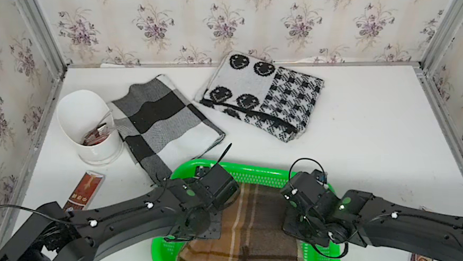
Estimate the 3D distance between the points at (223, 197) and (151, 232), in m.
0.183
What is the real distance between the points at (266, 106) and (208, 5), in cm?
33.8
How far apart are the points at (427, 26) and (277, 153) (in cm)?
61.7
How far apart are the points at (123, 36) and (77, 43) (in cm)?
14.6
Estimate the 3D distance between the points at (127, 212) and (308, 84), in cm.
73.2
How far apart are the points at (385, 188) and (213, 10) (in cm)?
67.2
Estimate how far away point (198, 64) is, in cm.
126.7
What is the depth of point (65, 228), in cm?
47.7
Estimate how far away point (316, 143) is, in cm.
104.5
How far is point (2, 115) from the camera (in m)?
0.977
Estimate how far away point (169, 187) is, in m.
0.625
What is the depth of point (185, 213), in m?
0.604
